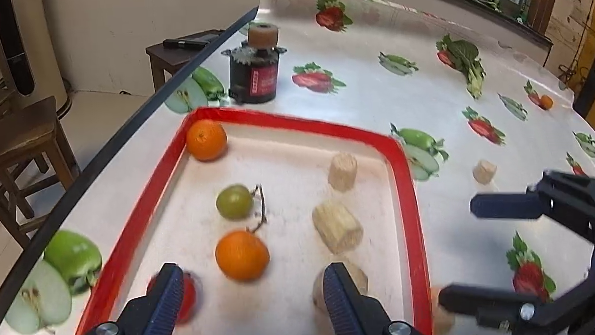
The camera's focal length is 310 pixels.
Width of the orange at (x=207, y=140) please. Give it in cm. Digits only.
3.8

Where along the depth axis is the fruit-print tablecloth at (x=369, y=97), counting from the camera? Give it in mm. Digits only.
387

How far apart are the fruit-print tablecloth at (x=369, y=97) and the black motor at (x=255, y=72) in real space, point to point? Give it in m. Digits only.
0.167

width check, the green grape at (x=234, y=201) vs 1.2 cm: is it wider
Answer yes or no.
yes

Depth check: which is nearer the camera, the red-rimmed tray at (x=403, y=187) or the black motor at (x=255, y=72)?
red-rimmed tray

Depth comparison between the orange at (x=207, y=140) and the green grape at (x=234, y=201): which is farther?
orange

